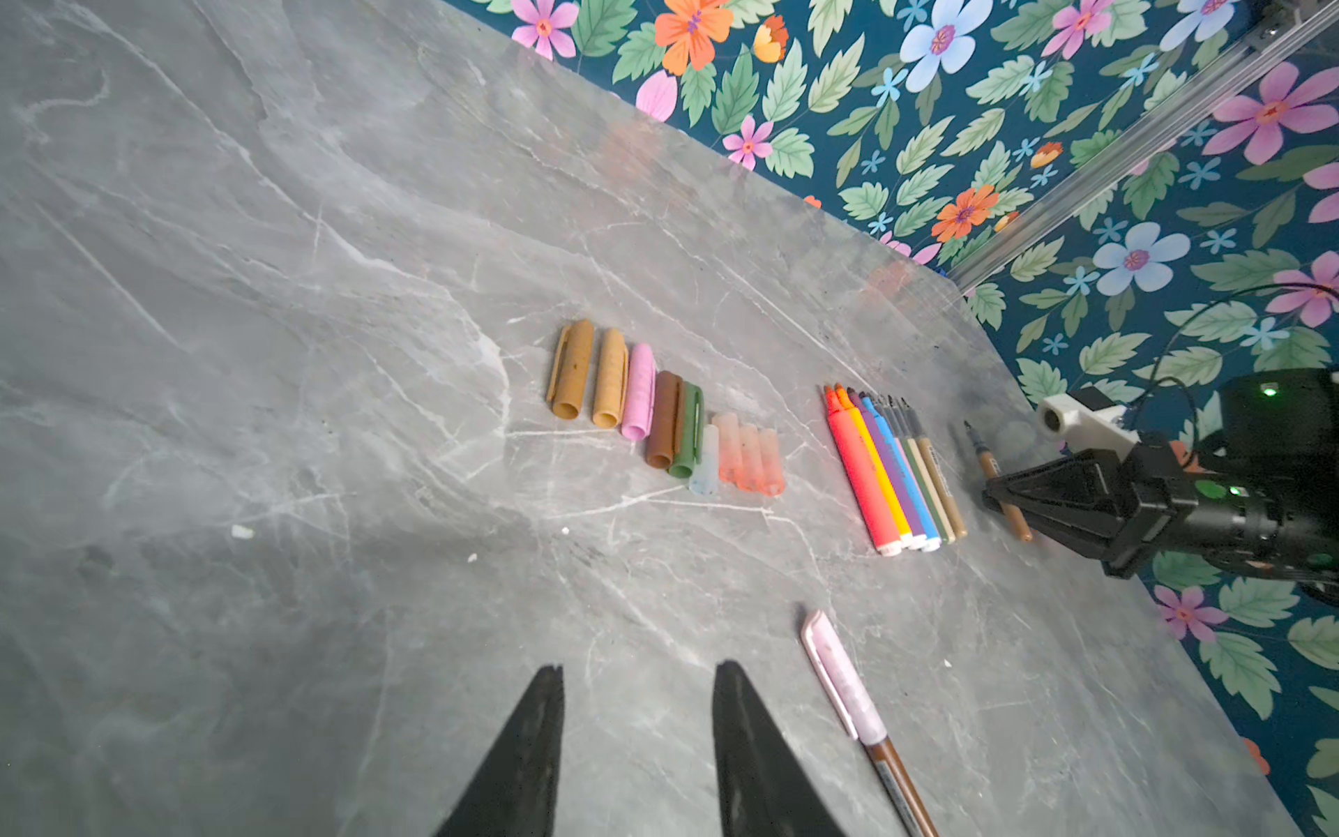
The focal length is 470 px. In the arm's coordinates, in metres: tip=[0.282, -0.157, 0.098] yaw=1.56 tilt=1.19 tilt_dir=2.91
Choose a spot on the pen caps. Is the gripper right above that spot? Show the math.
Pen caps: pixel (641, 411)
Going straight down, the gripper lands at: (505, 745)
Offset right in the image ≈ 0.042 m
Offset up in the image ≈ 0.136 m
Image right, in the arm's axes = (cos(yaw), sin(yaw)) = (cos(1.56), sin(1.56)) = (0.011, 1.000)
Image up, in the arm's axes = (-sin(yaw), cos(yaw)) = (-1.000, 0.011)
Move = offset right × image right + offset up × image up = 0.042 × (0.011, 1.000) + 0.136 × (-1.000, 0.011) = (-0.136, 0.043) m
New position = tip + move = (0.282, -0.157) + (-0.136, 0.043) = (0.146, -0.114) m
Length of the move = √((-0.136)² + 0.043²) = 0.143 m
Lined up (within 0.02 m)? 0.143 ≥ 0.02, so no
